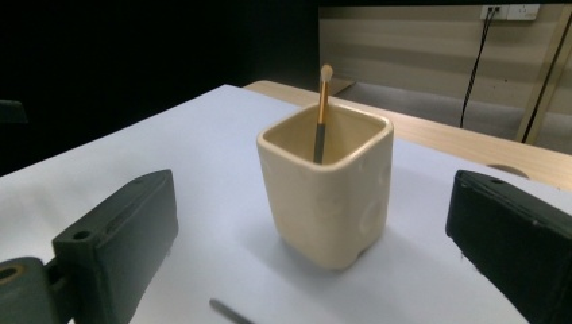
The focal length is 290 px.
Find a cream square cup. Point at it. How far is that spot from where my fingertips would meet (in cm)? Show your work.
Where the fingertips would meet: at (308, 178), depth ≈ 11.2 cm
Cream square cup: at (328, 197), depth ≈ 19.1 cm
Forward = object depth - fingertip depth = 19.1 - 11.2 = 7.9 cm
Right of the fingertips ≈ 1.9 cm
Down from the fingertips ≈ 1.7 cm
Straight-line distance = √(forward² + right² + down²) = √(7.9² + 1.9² + 1.7²) = 8.3 cm
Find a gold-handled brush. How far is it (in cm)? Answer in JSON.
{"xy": [327, 69], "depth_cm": 24.7}
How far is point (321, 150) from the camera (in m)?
0.256
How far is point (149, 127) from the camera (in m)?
0.534
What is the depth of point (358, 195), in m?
0.200
